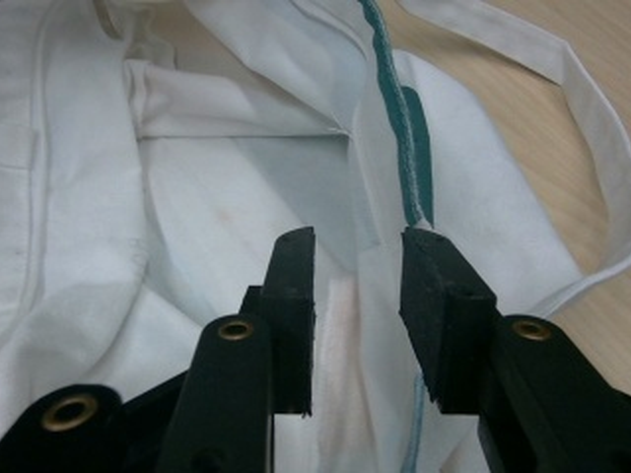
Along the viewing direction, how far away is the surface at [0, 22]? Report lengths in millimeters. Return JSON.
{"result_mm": 226}
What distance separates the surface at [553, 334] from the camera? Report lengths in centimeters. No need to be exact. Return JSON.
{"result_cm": 7}
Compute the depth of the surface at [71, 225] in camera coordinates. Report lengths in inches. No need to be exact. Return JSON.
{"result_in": 9}
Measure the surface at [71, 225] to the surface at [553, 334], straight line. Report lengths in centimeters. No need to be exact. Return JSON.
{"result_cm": 23}
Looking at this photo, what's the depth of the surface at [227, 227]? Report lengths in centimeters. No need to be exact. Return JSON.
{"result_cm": 24}
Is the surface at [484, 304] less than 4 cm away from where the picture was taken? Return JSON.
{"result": false}
